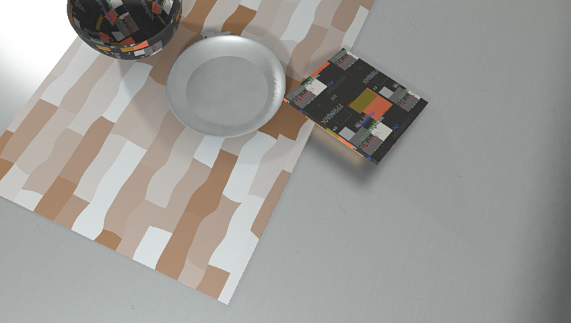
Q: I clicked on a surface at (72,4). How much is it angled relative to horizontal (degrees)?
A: 82°
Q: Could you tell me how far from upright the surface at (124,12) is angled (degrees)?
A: 42°
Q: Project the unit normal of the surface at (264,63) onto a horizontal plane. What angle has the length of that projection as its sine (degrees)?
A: 33°
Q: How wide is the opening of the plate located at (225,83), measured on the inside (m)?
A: 0.171m
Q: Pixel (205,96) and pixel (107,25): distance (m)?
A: 0.194m
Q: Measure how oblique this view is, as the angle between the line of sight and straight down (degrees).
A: 23°
